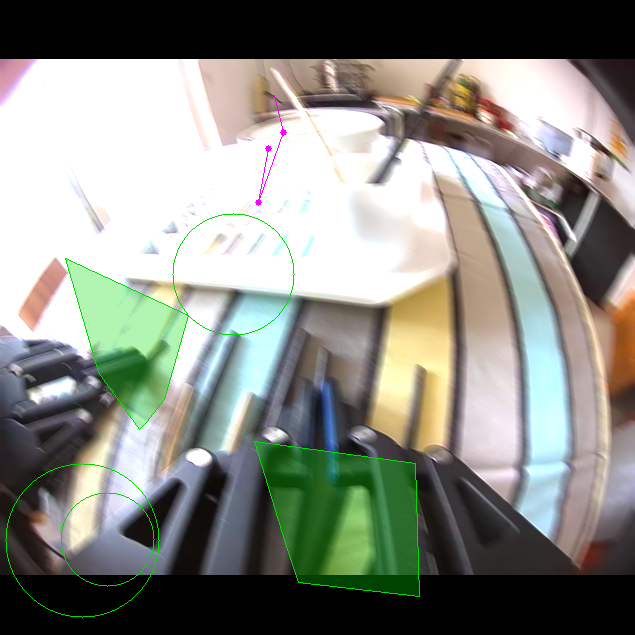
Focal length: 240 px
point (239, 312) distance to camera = 0.165 m.
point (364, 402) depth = 0.123 m.
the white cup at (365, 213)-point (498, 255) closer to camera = The white cup at (365, 213).
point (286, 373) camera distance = 0.136 m.
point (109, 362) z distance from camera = 0.123 m.
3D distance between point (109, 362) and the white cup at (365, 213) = 0.191 m.
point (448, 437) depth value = 0.105 m.
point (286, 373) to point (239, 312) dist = 0.058 m.
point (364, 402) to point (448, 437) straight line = 0.051 m.
